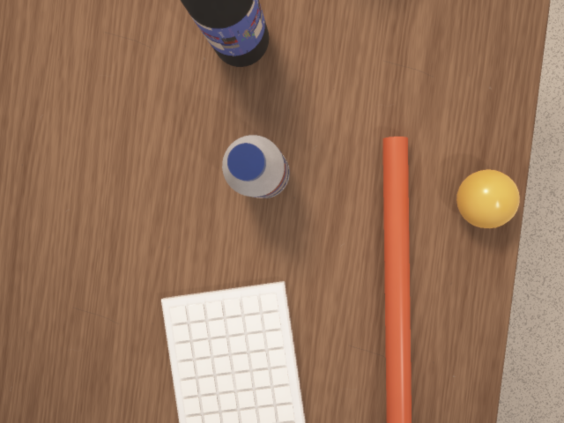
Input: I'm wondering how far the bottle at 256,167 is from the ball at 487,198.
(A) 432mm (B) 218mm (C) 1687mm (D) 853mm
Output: B
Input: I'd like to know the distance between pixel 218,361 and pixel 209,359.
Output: 10mm.
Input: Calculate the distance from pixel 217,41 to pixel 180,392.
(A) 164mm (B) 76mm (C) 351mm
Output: C
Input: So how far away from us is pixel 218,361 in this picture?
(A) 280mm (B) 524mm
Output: B
